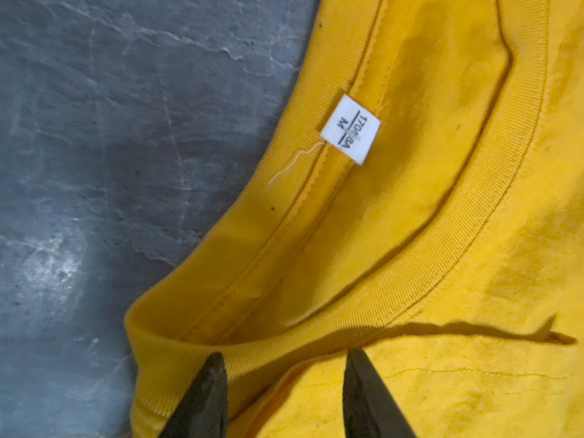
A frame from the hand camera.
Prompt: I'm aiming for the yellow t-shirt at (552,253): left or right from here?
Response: right

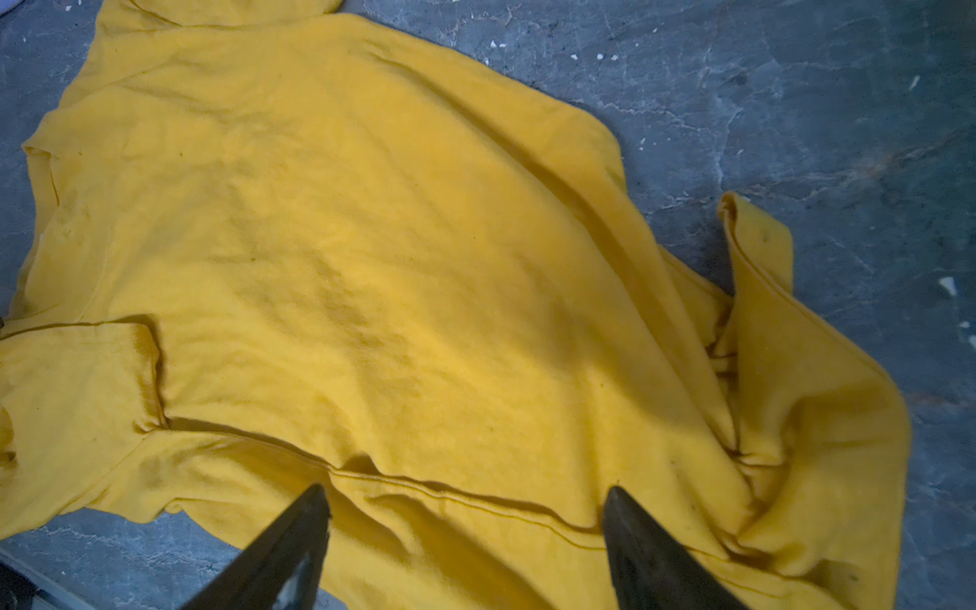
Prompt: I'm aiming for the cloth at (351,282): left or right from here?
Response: left

